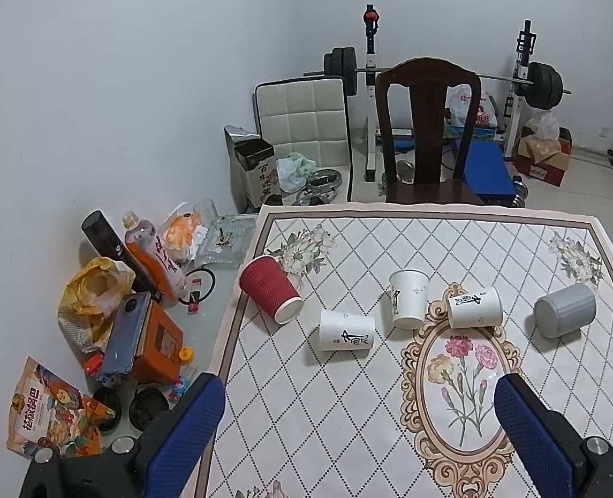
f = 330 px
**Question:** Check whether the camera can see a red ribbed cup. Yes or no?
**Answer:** Yes.

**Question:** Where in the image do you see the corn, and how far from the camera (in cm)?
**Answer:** I don't see the corn anywhere in the frame.

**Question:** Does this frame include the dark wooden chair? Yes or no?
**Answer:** Yes.

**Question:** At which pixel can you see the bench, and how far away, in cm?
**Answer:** [355, 477], 39.8cm

